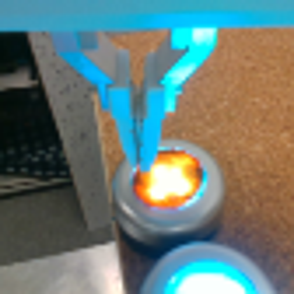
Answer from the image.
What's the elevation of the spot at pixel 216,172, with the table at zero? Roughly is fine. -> approx. 0.04 m
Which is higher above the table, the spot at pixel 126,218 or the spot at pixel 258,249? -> the spot at pixel 126,218
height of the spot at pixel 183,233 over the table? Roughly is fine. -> approx. 0.03 m
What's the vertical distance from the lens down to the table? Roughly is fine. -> approx. 0.22 m
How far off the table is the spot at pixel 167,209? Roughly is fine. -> approx. 0.04 m
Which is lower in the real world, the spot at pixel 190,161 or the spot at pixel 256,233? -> the spot at pixel 256,233
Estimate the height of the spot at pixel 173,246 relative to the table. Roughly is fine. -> approx. 0.02 m
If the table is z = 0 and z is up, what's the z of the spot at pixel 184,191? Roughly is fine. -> approx. 0.04 m
